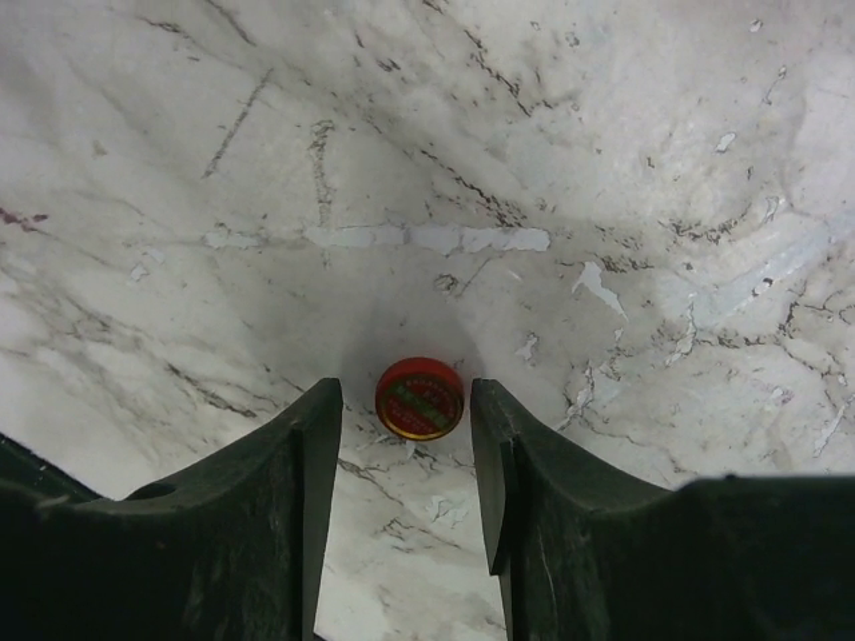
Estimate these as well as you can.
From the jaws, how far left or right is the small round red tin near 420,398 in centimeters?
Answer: right: 0.4 centimetres
